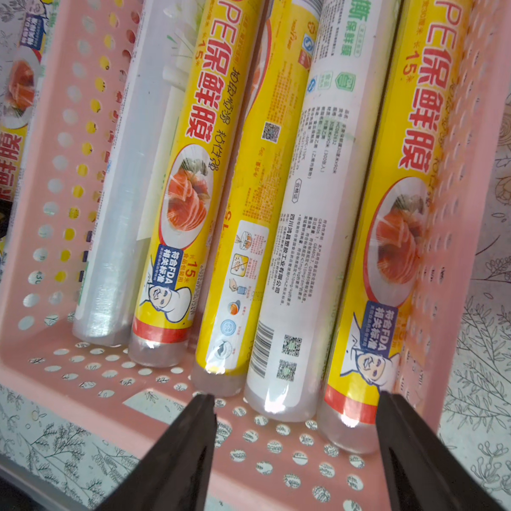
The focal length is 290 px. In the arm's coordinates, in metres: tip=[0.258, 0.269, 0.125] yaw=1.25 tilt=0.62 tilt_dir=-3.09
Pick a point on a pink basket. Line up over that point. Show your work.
Pink basket: at (278, 467)
Spot straight below the gripper: (329, 357)
Error right in the picture ≈ -0.023 m
Error up in the picture ≈ -0.048 m
Picture right, in the arm's axes = (cos(yaw), sin(yaw)) = (cos(1.25), sin(1.25)) = (0.315, 0.949)
Picture up, in the arm's axes = (-sin(yaw), cos(yaw)) = (-0.949, 0.315)
Move = error right * picture right + error up * picture up = -0.023 * (0.315, 0.949) + (-0.048) * (-0.949, 0.315) = (0.038, -0.037) m
Target = tip + move = (0.258, 0.269) + (0.038, -0.037) = (0.296, 0.232) m
Length of the move = sqrt(0.038^2 + (-0.037)^2) = 0.053 m
Lined up before the move (within 0.02 m)? 0.053 >= 0.02, so no
